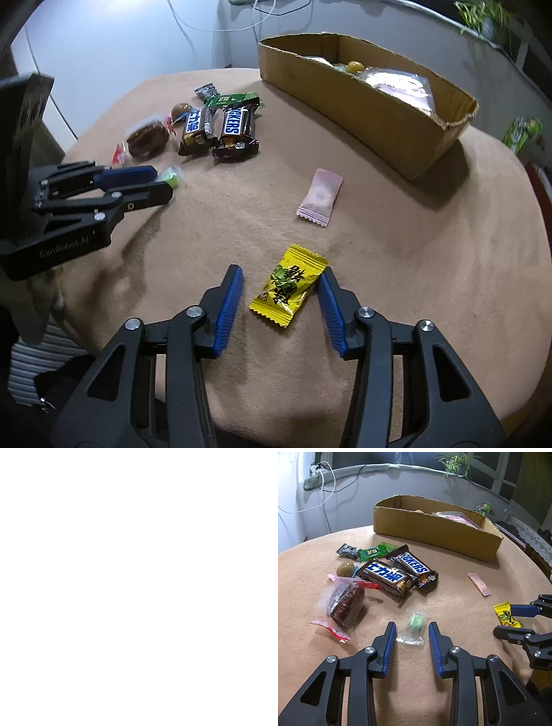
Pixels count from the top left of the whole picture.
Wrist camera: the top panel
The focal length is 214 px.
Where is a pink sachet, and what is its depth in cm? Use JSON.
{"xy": [320, 196], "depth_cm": 14.9}
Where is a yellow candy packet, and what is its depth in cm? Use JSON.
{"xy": [288, 286], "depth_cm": 10.9}
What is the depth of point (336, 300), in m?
0.087
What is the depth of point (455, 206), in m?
0.144
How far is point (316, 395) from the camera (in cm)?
8.6
